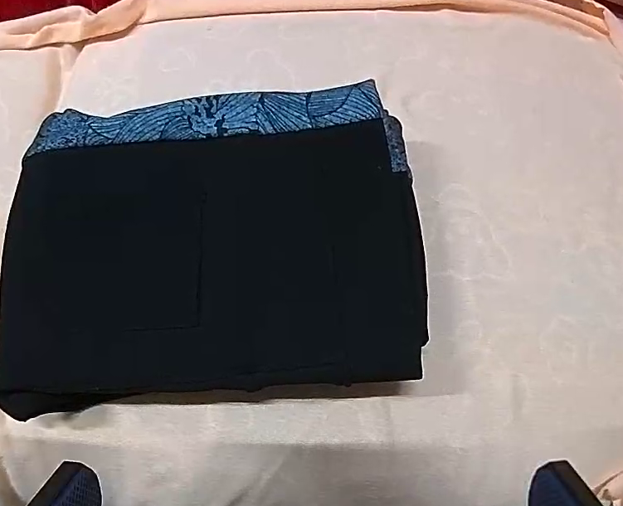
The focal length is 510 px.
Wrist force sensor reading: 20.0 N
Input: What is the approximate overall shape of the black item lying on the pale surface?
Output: Roughly rectangular
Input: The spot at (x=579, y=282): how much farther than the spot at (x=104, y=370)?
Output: 8.8 cm
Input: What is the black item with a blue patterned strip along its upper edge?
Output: It appears to be a folded piece of fabric, probably a garment.
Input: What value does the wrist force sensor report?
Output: 20.0 N
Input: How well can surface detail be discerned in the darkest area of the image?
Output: The darkest area is nearly uniformly black, so only faint seams and edges can be discerned.
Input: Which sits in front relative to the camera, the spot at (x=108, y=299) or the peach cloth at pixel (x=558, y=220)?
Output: The spot at (x=108, y=299)
